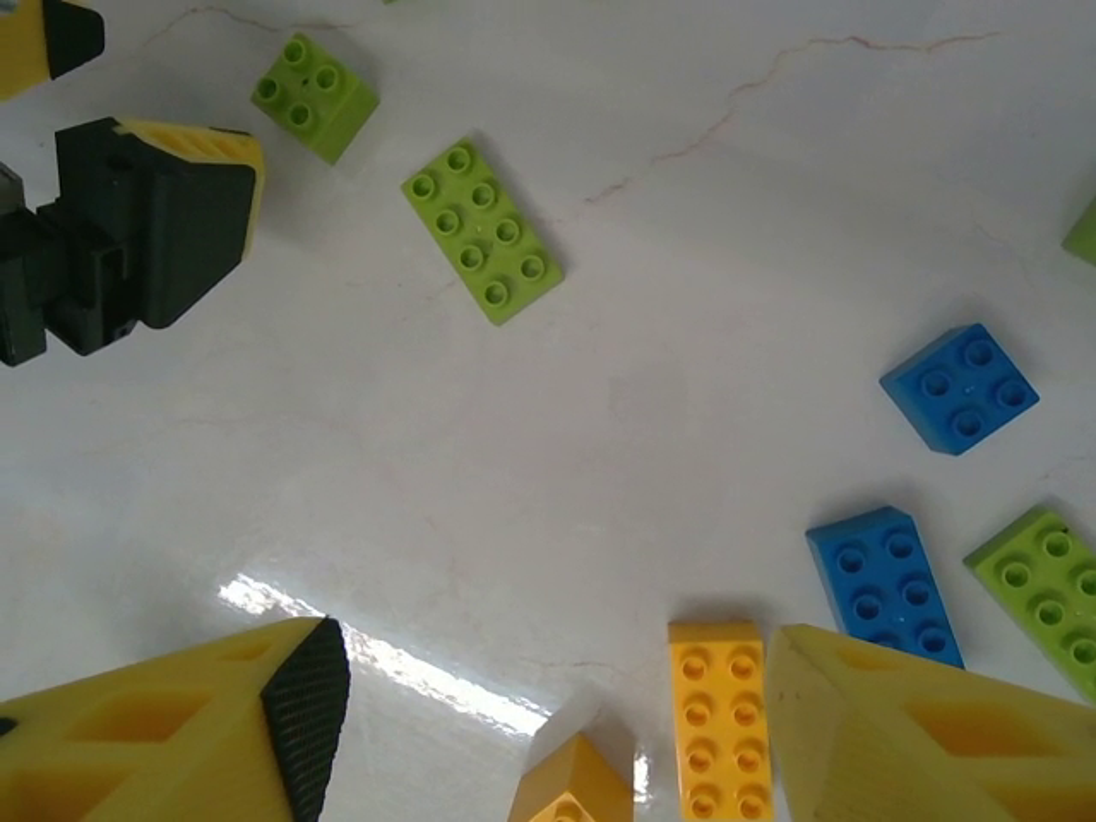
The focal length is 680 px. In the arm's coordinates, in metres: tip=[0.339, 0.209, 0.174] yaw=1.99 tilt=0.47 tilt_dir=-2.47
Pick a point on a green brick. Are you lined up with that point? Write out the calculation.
Green brick: pixel (1045, 576)
Where the gripper would land: (605, 496)
Gap right in the image ≈ 0.148 m
Gap up in the image ≈ -0.022 m
Image right, in the arm's axes = (cos(yaw), sin(yaw)) = (cos(1.99), sin(1.99)) = (-0.407, 0.913)
Image up, in the arm's axes = (-sin(yaw), cos(yaw)) = (-0.913, -0.407)
Move = gap right × image right + gap up × image up = 0.148 × (-0.407, 0.913) + (-0.022) × (-0.913, -0.407) = (-0.040, 0.144) m
New position = tip + move = (0.339, 0.209) + (-0.040, 0.144) = (0.299, 0.353) m
Distance to move = √((-0.040)² + 0.144²) = 0.149 m
Lined up (within 0.02 m)? 0.149 ≥ 0.02, so no
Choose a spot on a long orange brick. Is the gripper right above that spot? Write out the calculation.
Long orange brick: pixel (718, 720)
Where the gripper would land: (605, 496)
Gap right in the image ≈ 0.040 m
Gap up in the image ≈ -0.074 m
Image right, in the arm's axes = (cos(yaw), sin(yaw)) = (cos(1.99), sin(1.99)) = (-0.407, 0.913)
Image up, in the arm's axes = (-sin(yaw), cos(yaw)) = (-0.913, -0.407)
Move = gap right × image right + gap up × image up = 0.040 × (-0.407, 0.913) + (-0.074) × (-0.913, -0.407) = (0.051, 0.067) m
New position = tip + move = (0.339, 0.209) + (0.051, 0.067) = (0.390, 0.276) m
Distance to move = √(0.051² + 0.067²) = 0.084 m
Lined up (within 0.02 m)? 0.084 ≥ 0.02, so no
